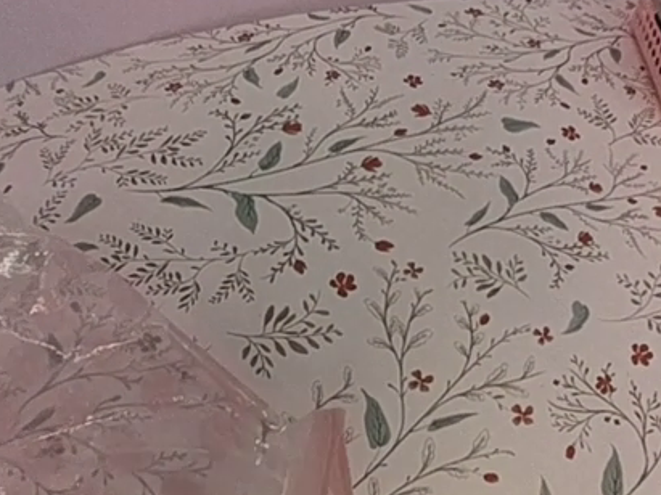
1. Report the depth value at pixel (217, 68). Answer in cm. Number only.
48.3
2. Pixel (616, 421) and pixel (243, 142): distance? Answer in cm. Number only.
33.2
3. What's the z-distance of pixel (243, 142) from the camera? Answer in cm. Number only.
42.3
